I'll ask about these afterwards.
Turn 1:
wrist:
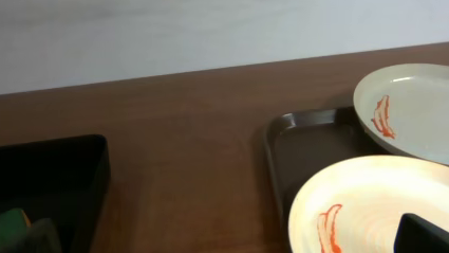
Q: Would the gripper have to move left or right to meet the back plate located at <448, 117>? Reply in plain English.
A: Horizontally, the back plate located at <448, 117> is offset from the gripper to the right.
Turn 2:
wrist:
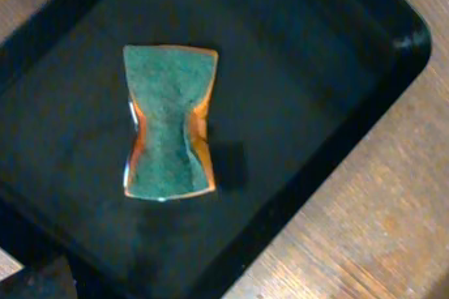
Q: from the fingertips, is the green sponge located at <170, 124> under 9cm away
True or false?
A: False
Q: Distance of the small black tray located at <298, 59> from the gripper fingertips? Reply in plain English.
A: Measured at the fingertips, my distance to the small black tray located at <298, 59> is 22.3cm.
